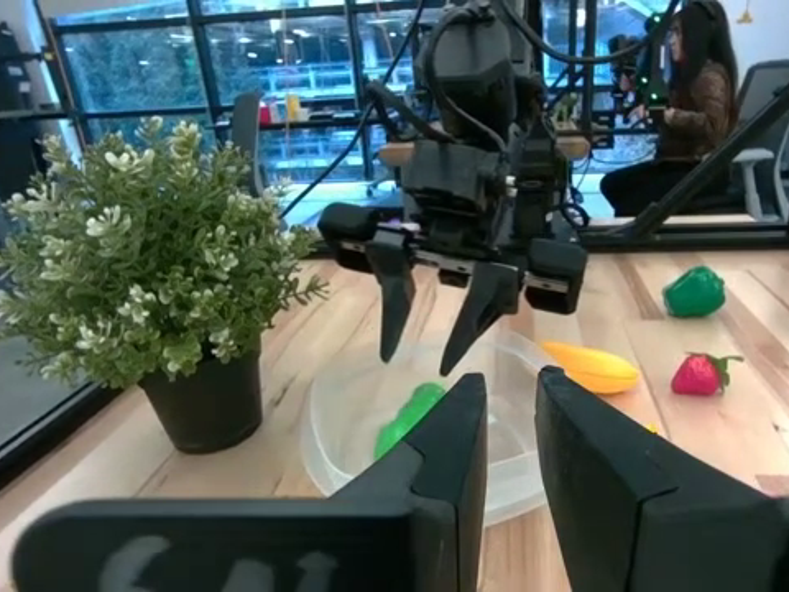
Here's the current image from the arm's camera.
Q1. Along the gripper's pointing direction, how far is the fingertip plane from the strawberry?
A1. 27.1 cm

Q2. The strawberry: left or right of the hand?
A2. Right

